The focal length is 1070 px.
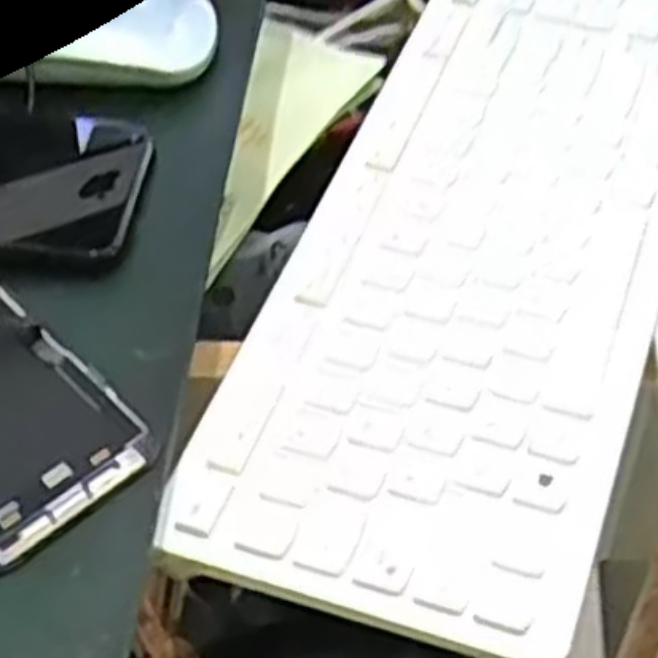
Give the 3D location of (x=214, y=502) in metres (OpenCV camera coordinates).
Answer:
(-0.036, 0.054, 0.335)

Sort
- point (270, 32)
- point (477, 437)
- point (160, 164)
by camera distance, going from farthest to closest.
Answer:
point (270, 32), point (160, 164), point (477, 437)

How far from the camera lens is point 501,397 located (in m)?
0.36

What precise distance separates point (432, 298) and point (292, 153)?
145mm

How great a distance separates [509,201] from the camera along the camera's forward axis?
0.42 metres

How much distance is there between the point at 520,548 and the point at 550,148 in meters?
0.19

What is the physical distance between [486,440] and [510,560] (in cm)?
4.5

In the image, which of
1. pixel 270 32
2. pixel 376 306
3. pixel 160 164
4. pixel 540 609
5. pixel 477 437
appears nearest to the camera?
pixel 540 609

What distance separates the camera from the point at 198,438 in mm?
351

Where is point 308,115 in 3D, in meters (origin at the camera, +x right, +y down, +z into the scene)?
(-0.009, -0.100, 0.520)

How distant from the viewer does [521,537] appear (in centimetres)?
32.2

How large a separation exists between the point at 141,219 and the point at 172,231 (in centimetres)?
1.4

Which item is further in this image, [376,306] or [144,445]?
[376,306]

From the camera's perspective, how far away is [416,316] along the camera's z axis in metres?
0.38

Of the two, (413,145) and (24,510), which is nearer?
(24,510)

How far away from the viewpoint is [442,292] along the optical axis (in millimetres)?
390

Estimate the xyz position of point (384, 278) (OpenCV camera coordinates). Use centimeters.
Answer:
(2.1, -1.8, 39.6)

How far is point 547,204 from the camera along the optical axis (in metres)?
0.42

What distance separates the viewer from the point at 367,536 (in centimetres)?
32.4

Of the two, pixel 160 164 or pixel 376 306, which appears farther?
pixel 160 164

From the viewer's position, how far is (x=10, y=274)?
0.39m

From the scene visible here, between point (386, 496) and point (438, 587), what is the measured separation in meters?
0.04

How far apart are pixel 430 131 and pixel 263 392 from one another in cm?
14.8
